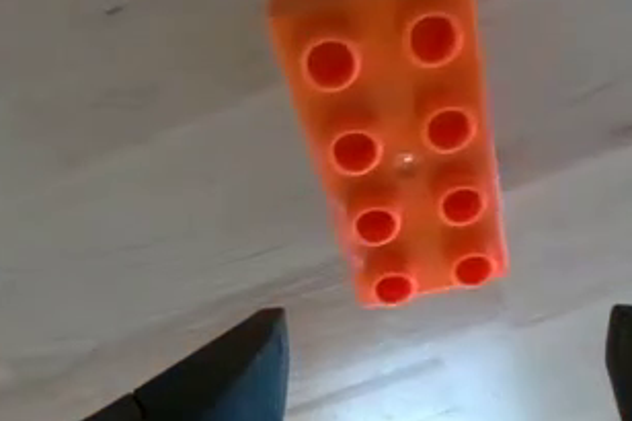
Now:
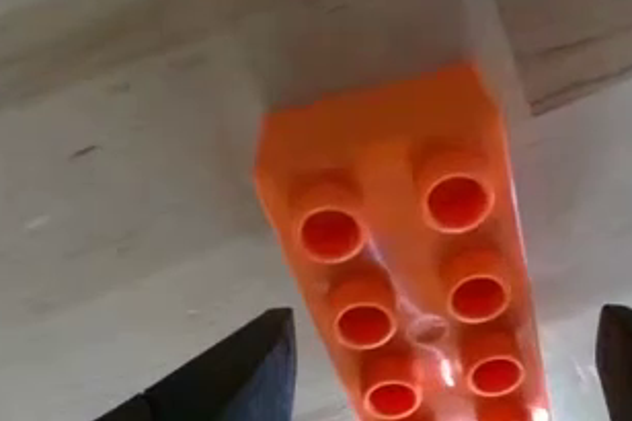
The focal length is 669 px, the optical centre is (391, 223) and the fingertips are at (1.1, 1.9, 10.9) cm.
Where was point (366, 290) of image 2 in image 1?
[357, 121]
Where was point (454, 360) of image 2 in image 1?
[427, 193]
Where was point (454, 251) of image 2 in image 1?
[429, 90]
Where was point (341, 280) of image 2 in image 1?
[337, 113]
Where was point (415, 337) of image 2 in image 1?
[395, 173]
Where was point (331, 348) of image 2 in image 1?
[325, 177]
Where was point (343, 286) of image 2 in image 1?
[338, 119]
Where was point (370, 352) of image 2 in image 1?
[358, 179]
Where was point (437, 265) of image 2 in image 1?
[415, 103]
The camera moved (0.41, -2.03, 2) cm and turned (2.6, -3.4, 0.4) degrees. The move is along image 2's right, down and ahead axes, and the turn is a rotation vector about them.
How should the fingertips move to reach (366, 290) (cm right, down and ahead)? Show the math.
Match in image 1: (357, 121)
Lens distortion: small
Without the rotation = (357, 121) rotated by (-2.6, 3.4, -0.4) degrees = (396, 152)
Disparity in y = 152 - 290 = -138 px
Pixels from centre = 152 - 223 = -71 px
Depth = (focal length * move down - pixels from centre * move ahead) / disparity = (669 * (-2.03) - (-71) * 2) / (-138) = (-1358.07 - (-142)) / (-138) = -1216.07 / (-138) = 8.8 cm
Right of the camera = (x - centre x) * depth / focal length = (366 - 391) * 8.8 / 669 = -0.3 cm
Down from the camera = (y - centre y) * depth / focal length = (290 - 223) * 8.8 / 669 = 0.9 cm
Offset = (right, down, depth) - fingertips = (-0.3, 0.9, 8.8) - (1.1, 1.9, 10.9) = (-1.4, -1.0, -2.1) cm
Between the fingers? maybe
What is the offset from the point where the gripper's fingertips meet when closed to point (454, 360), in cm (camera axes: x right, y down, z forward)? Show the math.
Match in image 1: (427, 193)
Lens distortion: small
Without the rotation = (427, 193) rotated by (-2.6, 3.4, -0.4) degrees = (467, 223)
Disparity in y = 223 - 360 = -137 px
Pixels from centre = 223 - 223 = 0 px
Depth = (focal length * move down - pixels from centre * move ahead) / disparity = (669 * (-2.03) - 0 * 2) / (-137) = (-1358.07 - 0) / (-137) = -1358.07 / (-137) = 9.9 cm
Right of the camera = (x - centre x) * depth / focal length = (454 - 391) * 9.9 / 669 = 0.9 cm
Down from the camera = (y - centre y) * depth / focal length = (360 - 223) * 9.9 / 669 = 2.0 cm
Offset = (right, down, depth) - fingertips = (0.9, 2.0, 9.9) - (1.1, 1.9, 10.9) = (-0.2, 0.1, -1.0) cm
Between the fingers? yes
